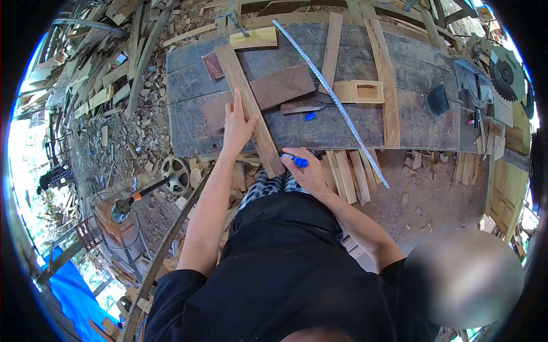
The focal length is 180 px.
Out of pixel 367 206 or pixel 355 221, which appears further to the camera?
pixel 367 206

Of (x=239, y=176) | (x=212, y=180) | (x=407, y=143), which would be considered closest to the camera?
(x=212, y=180)

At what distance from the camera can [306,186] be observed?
0.412 m

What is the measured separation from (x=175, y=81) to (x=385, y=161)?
142.4 cm

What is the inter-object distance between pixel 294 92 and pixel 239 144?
20.7 cm

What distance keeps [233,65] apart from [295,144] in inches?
11.70

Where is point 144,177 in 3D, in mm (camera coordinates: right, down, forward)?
(-1493, 70, 1589)

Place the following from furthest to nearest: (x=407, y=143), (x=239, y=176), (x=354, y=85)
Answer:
1. (x=239, y=176)
2. (x=407, y=143)
3. (x=354, y=85)

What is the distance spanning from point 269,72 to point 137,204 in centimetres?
213.5

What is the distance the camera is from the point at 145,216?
175.4 cm

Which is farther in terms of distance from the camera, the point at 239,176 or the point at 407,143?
the point at 239,176

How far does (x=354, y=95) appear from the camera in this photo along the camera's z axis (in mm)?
407

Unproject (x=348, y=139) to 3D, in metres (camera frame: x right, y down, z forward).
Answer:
(0.221, -0.097, 0.493)

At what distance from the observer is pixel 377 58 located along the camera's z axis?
1.249 ft

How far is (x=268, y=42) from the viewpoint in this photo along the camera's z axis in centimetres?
41.6

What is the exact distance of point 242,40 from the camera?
0.417 meters

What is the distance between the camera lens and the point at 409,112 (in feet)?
1.422

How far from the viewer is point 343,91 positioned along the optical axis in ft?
1.401

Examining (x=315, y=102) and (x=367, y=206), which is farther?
(x=367, y=206)

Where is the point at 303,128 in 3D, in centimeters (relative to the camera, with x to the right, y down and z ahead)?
(8.2, -12.7, 50.2)

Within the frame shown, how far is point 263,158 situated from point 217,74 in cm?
30.6

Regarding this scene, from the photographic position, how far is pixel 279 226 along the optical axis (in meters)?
0.319

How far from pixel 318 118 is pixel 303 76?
0.132m
